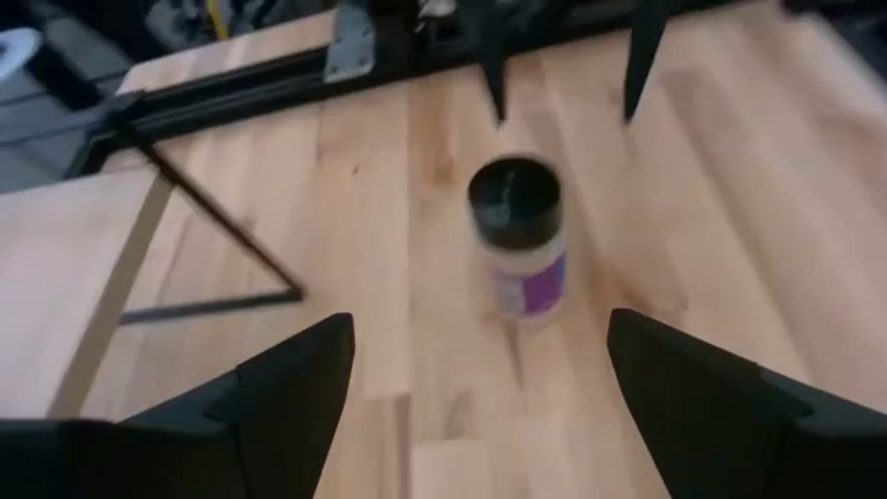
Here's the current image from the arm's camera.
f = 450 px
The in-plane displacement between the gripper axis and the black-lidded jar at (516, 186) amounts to 2.2 cm right and 1.3 cm up.
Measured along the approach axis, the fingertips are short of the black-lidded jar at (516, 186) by 11.2 cm.
